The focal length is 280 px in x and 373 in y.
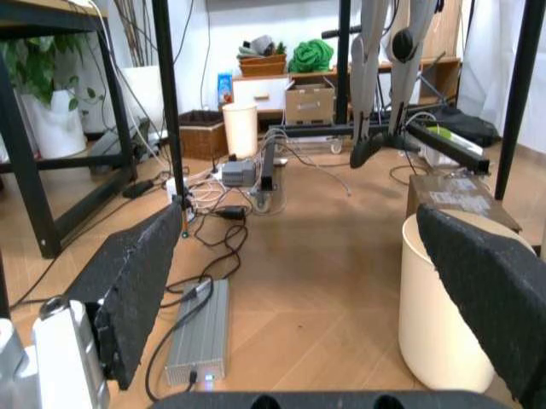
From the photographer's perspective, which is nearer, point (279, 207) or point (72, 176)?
point (279, 207)

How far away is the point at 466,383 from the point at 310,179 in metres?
1.114

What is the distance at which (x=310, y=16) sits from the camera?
2361mm

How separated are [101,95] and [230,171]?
1788 millimetres

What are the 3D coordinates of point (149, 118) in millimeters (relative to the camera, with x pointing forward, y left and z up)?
(2224, 985, 539)

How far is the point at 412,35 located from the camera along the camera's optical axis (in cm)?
110.6

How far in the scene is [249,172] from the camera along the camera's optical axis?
1547 mm

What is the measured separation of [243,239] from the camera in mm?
1139

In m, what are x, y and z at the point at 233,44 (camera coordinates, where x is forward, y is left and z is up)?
(2.463, 0.343, 1.087)

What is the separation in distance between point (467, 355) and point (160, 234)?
623 mm

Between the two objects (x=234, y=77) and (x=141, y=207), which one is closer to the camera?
(x=141, y=207)

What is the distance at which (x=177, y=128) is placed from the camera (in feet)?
3.293

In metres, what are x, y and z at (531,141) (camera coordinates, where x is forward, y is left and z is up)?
(1.548, -1.455, 0.279)

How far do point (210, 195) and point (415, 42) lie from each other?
1084mm

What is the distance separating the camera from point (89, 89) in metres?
2.256

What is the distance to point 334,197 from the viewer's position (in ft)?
4.557

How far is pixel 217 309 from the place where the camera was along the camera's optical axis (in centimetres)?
77.9

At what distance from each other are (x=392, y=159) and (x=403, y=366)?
1.281m

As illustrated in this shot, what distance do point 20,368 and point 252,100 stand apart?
2.301m

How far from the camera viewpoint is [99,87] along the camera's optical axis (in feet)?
8.486

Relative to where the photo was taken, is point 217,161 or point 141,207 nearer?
point 141,207

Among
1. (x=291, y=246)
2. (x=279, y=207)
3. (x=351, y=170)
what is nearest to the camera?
(x=291, y=246)

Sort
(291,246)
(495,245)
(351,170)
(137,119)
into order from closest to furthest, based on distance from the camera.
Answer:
(495,245), (291,246), (351,170), (137,119)
